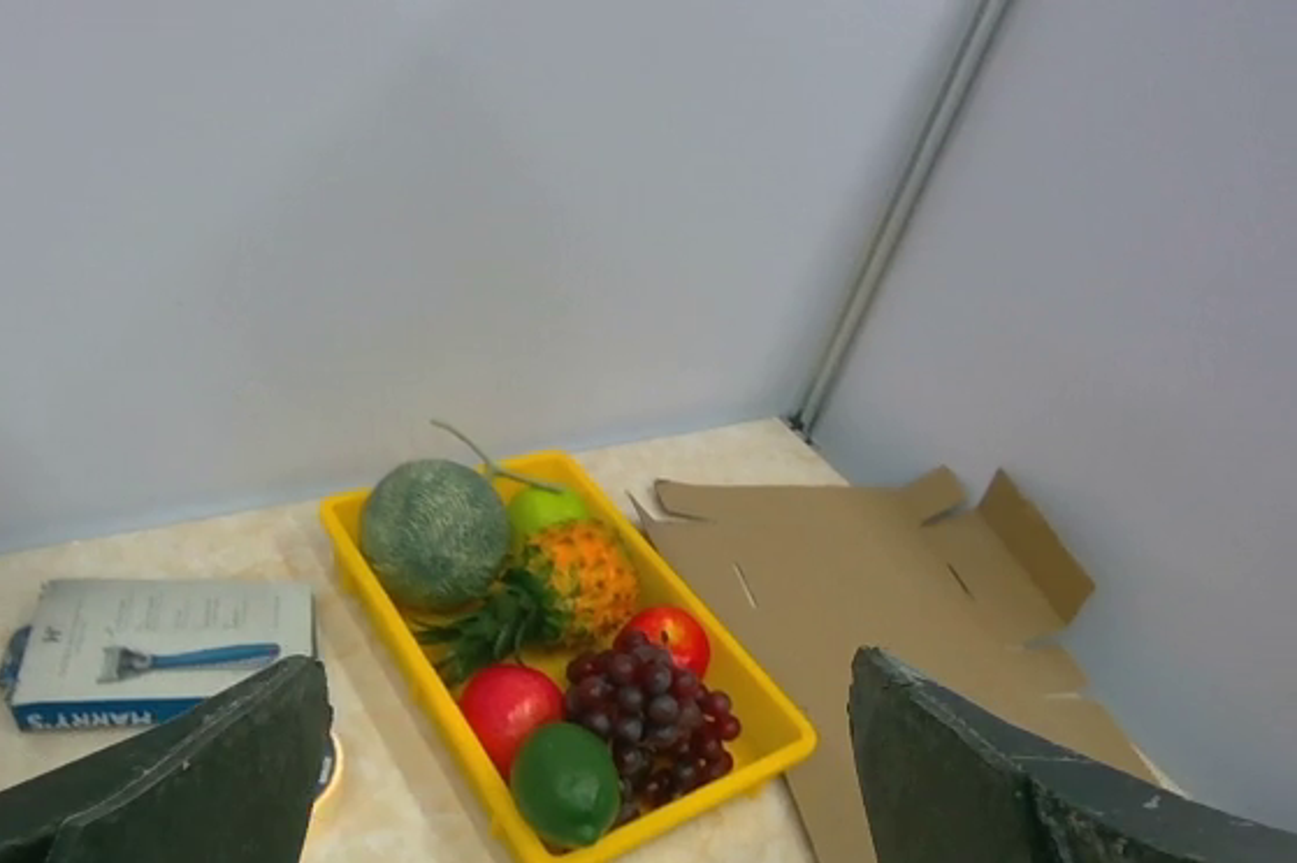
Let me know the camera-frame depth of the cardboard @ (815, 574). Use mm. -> 914 mm
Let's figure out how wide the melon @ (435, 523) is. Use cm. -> 11.5 cm
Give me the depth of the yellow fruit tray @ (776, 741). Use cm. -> 68.6 cm
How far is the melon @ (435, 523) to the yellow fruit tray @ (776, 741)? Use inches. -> 12.0 in
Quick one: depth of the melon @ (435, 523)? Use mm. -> 676 mm
